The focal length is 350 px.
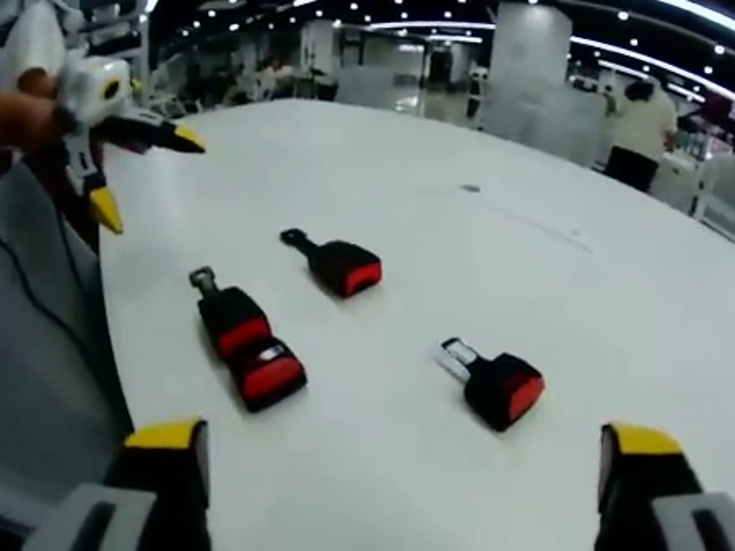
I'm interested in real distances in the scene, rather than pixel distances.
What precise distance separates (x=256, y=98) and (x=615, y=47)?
582.2 cm

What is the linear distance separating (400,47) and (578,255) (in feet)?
20.329

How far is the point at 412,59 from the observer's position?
5.181 m

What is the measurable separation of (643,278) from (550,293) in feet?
0.669

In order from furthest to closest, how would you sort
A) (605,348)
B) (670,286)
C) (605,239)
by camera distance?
(605,239), (670,286), (605,348)

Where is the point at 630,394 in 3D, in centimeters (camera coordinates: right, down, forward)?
(23.8, 10.9, 23.4)

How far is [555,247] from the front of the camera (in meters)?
0.447

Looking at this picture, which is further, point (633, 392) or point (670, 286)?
point (670, 286)

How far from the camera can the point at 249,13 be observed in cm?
491.4

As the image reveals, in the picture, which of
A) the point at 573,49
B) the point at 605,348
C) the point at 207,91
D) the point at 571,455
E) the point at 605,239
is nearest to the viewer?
the point at 571,455

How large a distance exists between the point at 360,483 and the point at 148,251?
1.311ft

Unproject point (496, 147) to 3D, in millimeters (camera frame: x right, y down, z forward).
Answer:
(403, -407, 979)

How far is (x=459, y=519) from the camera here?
16.6 cm

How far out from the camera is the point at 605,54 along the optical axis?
359.3cm

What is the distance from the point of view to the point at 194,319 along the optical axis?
0.992 feet

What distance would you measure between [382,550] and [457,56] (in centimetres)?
623.3

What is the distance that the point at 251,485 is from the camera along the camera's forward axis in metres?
0.181

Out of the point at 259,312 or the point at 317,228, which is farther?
the point at 317,228

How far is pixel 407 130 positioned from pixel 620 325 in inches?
37.23

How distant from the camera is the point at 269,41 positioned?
210.56 inches

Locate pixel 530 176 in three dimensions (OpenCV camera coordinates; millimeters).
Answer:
(393, -243, 745)

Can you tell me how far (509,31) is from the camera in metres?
3.864

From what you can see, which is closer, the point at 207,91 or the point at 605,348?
the point at 605,348
